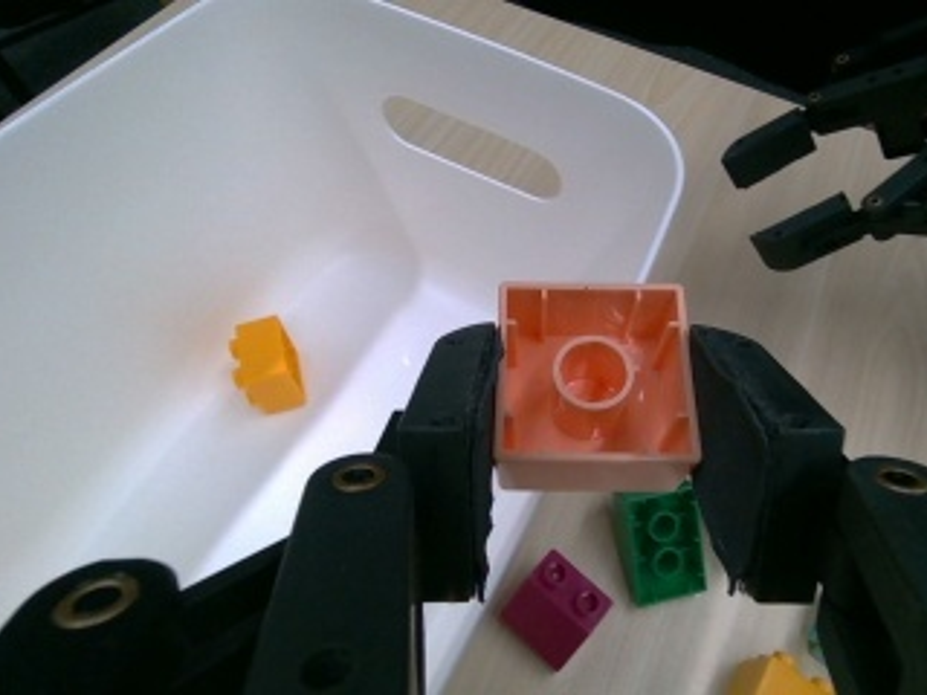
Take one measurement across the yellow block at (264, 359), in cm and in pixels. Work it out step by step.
Real size ≈ 4.4 cm
Edges: (256, 318), (275, 412)
Size in pixels = √((275 − 256)² + (412 − 318)²) = 96 px
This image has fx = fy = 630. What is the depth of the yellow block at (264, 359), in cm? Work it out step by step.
Depth = focal length × real size / size in pixels = 630 × 4.4 / 96 = 28.9 cm
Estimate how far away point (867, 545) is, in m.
0.064
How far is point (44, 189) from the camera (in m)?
0.195
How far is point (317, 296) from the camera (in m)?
0.327
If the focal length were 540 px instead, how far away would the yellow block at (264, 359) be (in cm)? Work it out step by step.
Depth = focal length × real size / size in pixels = 540 × 4.4 / 96 = 24.8 cm
